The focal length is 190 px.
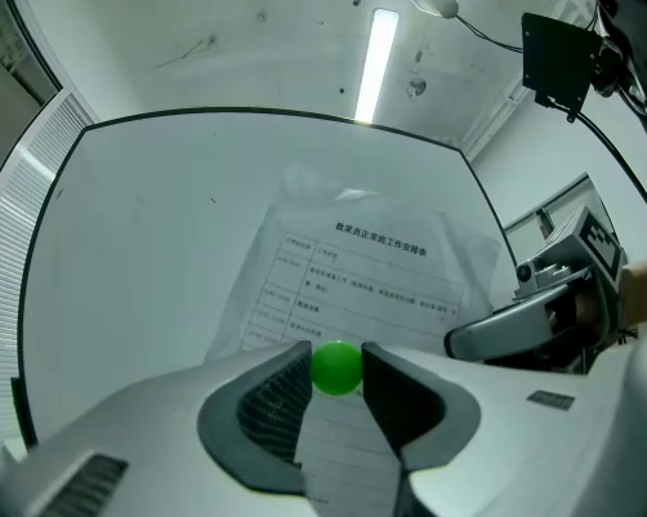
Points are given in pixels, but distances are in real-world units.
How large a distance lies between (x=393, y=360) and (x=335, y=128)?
1.532 ft

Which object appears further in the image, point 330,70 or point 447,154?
point 330,70

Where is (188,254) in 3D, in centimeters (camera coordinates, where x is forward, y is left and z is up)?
(24.3, 18.7, 0.4)

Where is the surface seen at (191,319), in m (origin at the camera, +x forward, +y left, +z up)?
(0.220, 0.168, -0.078)

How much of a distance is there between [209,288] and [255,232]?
3.93 inches

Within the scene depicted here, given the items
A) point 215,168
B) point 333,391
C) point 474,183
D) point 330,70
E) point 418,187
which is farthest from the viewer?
point 330,70

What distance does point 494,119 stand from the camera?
53.93 inches

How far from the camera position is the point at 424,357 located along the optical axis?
8.1 cm

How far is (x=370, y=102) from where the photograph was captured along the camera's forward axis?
1.325m

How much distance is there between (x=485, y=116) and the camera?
4.743 feet

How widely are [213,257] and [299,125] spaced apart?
0.326 meters

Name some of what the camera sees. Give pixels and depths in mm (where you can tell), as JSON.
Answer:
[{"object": "whiteboard", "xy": [144, 241]}, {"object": "small green magnet", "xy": [337, 370], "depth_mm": 106}]

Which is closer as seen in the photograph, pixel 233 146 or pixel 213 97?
pixel 233 146

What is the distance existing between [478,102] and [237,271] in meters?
3.138

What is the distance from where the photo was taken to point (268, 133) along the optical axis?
343 mm

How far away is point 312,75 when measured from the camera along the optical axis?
156.5 centimetres

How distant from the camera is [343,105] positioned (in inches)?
76.59

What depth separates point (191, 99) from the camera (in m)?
1.529
